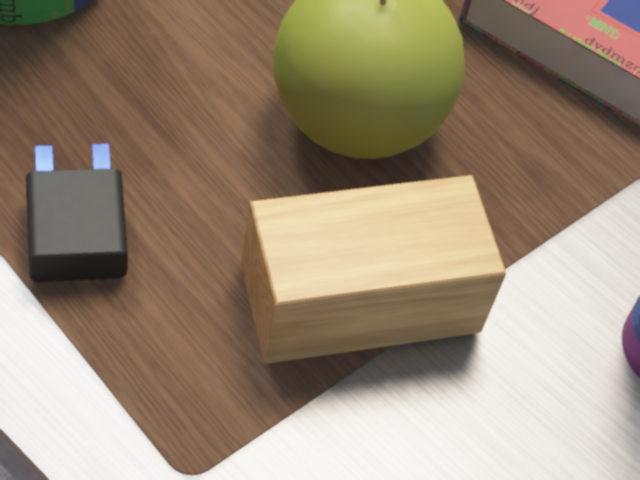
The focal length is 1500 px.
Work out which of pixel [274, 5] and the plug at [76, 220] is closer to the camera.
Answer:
plug at [76, 220]
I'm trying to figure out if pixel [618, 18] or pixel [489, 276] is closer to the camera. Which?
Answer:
pixel [489, 276]
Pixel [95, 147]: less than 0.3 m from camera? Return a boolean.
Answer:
False
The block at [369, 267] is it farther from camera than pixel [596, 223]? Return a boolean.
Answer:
False
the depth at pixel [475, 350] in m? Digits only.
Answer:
0.573
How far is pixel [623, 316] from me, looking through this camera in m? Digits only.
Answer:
0.590
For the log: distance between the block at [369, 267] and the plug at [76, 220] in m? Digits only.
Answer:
0.113
